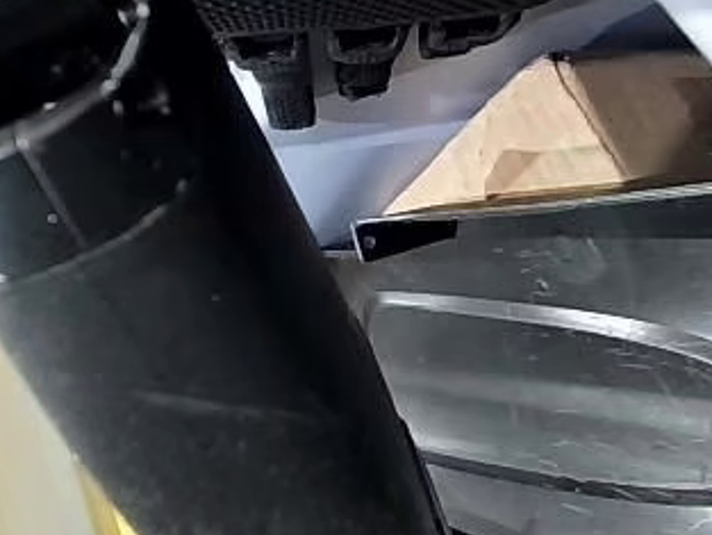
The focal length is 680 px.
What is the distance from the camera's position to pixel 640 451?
0.850 feet

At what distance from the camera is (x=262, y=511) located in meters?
0.079

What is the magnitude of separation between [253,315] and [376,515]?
3.2cm

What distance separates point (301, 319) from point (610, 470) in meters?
0.229

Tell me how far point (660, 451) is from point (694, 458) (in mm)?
11

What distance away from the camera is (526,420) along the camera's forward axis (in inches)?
11.58

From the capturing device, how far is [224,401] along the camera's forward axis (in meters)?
0.070

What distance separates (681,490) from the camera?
24.9cm

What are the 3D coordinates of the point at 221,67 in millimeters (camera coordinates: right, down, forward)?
(-13, -19, 63)

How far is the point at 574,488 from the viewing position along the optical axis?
0.281 m

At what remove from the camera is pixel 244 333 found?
6.8cm

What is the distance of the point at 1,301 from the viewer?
5.9 centimetres

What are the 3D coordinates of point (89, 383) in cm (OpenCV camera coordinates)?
(-2.6, 1.1, 6.5)

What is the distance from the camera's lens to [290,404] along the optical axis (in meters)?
0.073

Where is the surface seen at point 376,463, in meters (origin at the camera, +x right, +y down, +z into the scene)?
(0.002, 0.023, 0.083)
